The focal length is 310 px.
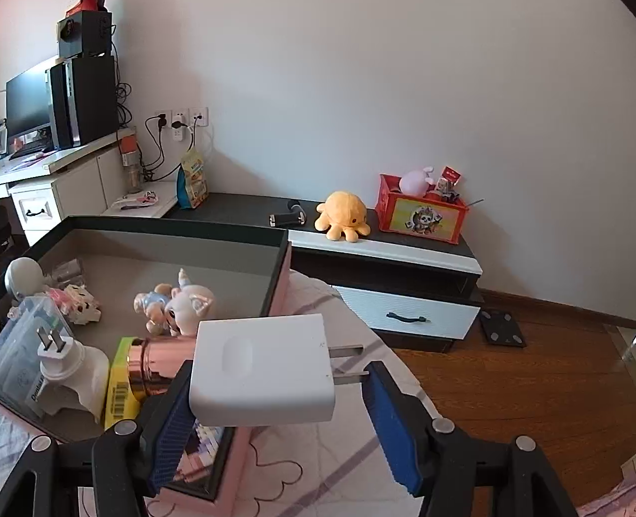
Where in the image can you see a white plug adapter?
(70,370)

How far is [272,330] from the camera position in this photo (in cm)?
11.1

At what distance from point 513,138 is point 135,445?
1.503 m

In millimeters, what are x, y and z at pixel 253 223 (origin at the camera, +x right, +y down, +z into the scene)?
(-229, -126, 1086)

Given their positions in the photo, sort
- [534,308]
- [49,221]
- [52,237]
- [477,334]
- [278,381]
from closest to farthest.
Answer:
[278,381] → [52,237] → [49,221] → [477,334] → [534,308]

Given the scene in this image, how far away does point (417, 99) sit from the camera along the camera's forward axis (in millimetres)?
1063

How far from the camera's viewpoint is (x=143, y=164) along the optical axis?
1.214 meters

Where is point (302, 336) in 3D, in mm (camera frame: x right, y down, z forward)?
(-6, 29, 110)

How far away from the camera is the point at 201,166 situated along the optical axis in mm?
1197

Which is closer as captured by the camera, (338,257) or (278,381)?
(278,381)

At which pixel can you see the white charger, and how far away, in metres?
(260, 370), 0.098 metres

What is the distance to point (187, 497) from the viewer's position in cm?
10.2

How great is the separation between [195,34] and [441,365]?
1.684 metres

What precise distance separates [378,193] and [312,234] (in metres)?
0.414

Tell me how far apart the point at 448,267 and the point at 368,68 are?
0.793 metres

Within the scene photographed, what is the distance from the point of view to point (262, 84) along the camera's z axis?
3.501 ft

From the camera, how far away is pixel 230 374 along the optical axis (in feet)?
0.312

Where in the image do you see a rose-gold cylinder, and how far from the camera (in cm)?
(160, 360), 16.3 cm

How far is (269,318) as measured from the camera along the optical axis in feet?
0.380

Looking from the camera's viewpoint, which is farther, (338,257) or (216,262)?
(338,257)
